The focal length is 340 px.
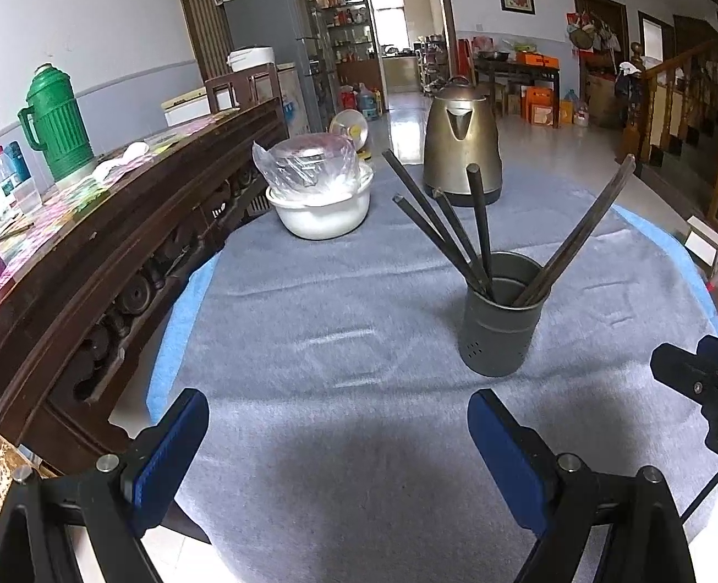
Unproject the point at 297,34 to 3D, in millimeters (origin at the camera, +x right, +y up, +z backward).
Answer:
(-451, 2096, -2124)

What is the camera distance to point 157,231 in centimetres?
43.8

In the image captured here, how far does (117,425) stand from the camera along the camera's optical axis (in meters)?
0.358

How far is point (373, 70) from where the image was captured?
3764 millimetres

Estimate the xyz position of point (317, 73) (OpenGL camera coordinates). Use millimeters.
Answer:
(-344, 2005, -2625)

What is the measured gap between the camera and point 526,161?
2306 mm

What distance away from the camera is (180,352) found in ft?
1.263

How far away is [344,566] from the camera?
0.640ft

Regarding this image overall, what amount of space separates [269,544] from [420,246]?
429 mm

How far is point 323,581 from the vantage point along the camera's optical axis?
0.186 m

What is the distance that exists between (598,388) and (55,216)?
74.6cm

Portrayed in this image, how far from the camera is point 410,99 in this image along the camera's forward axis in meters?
4.413

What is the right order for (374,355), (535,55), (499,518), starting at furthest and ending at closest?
(535,55)
(374,355)
(499,518)

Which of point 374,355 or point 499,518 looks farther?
point 374,355

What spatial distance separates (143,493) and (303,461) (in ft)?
0.779

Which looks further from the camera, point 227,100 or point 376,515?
point 227,100

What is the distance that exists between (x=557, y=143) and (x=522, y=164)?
952 millimetres

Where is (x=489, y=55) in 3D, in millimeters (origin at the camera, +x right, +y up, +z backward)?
(1580, 2750, -3017)

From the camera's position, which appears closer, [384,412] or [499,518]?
[499,518]

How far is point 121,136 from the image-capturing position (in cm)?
127.2

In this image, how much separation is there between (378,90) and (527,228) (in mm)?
4261

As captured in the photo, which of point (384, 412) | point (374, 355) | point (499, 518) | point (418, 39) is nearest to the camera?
point (499, 518)

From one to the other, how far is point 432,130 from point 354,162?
0.557ft
